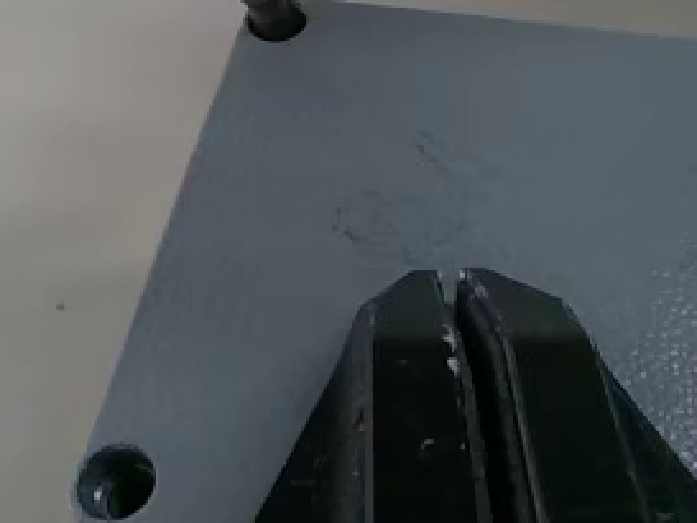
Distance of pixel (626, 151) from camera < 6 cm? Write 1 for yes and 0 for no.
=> 0
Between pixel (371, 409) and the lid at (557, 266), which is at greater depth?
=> I think the lid at (557, 266).
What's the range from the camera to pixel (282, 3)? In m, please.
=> The depth is 0.120 m.
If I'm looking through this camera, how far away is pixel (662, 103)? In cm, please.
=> Maybe 11.7 cm.
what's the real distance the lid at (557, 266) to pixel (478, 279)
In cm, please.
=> Just about 1.6 cm.
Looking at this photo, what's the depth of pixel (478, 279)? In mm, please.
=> 95 mm.
